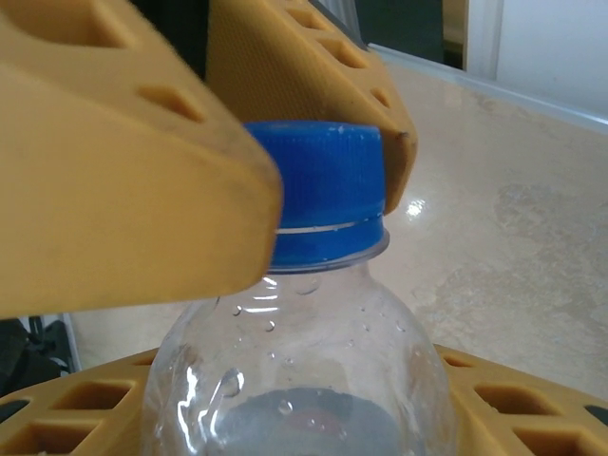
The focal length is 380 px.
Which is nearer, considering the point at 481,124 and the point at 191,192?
the point at 191,192

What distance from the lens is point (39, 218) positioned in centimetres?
3.7

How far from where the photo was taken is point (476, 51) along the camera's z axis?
67.3 centimetres

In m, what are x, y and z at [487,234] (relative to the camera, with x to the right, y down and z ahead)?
(0.217, 0.010, 0.434)

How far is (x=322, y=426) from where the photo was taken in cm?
6.0

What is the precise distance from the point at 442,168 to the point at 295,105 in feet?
1.577

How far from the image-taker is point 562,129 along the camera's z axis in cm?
49.5

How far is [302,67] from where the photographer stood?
76 mm

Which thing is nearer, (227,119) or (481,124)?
(227,119)

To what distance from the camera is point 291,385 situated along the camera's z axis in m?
0.062

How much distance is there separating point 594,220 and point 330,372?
0.466m

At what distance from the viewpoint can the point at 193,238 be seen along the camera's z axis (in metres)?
0.041

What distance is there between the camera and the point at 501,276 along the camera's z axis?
1.305 feet

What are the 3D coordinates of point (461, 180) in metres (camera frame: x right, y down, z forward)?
(0.211, -0.059, 0.493)

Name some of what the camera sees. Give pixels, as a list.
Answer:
- clear bottle (304, 380)

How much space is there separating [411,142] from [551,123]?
561 mm

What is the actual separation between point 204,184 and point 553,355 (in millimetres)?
403

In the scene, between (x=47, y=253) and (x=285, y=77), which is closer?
(x=47, y=253)
